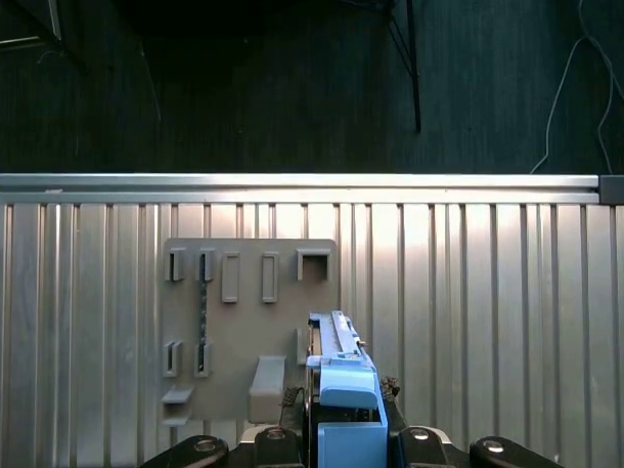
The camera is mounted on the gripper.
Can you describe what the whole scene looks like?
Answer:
A dark gripper at the bottom edge holds a light blue object above a ridged, silvery metal surface. A grey board with raised slots and brackets lies on the surface to the left. Beyond the table's edge is a dark floor with some cables and thin poles or legs.
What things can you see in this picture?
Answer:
Blue object, dark gripper, grey slotted board, ridged metal table, dark floor, cables
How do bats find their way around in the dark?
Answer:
Many bats use echolocation, making high-pitched calls and listening for the echoes.
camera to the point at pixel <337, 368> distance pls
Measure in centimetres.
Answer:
13 cm
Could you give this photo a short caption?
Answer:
Gripper holding a blue object over a metal table
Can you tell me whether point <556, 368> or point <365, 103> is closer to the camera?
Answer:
Point <556, 368>
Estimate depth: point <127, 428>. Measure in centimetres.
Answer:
48 cm
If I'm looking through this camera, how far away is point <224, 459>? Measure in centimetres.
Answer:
10 cm
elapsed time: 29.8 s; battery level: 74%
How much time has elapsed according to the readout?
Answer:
29.8 s
